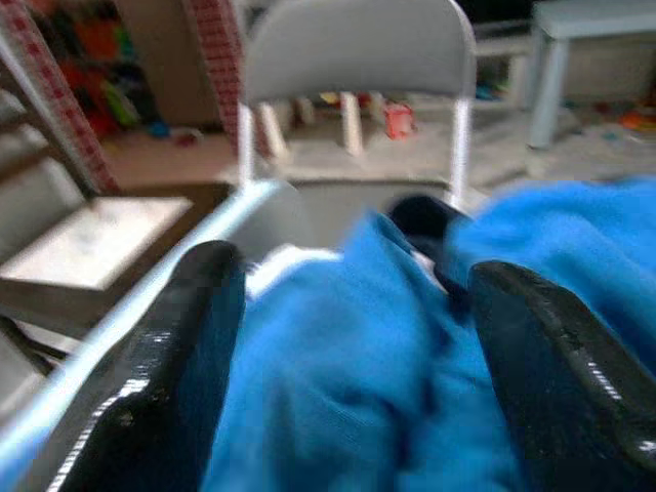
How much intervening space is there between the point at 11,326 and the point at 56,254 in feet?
0.687

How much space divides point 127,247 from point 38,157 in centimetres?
35.5

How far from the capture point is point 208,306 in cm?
7.3

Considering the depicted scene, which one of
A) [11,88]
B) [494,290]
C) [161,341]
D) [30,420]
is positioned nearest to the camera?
[161,341]

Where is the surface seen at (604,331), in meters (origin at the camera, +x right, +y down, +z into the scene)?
(0.045, 0.014, 0.068)

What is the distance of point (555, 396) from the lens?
0.068m

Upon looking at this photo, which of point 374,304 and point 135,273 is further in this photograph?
point 135,273

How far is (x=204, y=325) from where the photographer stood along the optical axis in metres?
0.069

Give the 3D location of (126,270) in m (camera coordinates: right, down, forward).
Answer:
(-0.358, 0.042, 0.720)

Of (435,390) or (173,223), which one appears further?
(173,223)

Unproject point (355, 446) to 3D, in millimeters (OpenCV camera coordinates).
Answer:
(6, 46, 95)

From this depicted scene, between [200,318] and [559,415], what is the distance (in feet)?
0.201

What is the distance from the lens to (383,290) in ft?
0.409

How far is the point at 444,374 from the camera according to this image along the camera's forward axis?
109 mm

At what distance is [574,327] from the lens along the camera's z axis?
68 mm

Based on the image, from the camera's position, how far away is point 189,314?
0.069 meters

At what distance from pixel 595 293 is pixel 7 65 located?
115.5 cm

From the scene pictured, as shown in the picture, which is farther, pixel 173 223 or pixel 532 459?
pixel 173 223

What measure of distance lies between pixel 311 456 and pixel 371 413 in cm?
1.7

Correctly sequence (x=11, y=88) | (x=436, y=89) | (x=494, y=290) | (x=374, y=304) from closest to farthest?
(x=494, y=290) → (x=374, y=304) → (x=436, y=89) → (x=11, y=88)

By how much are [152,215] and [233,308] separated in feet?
2.740

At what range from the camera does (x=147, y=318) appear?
0.224 feet

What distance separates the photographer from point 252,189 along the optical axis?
0.384 meters
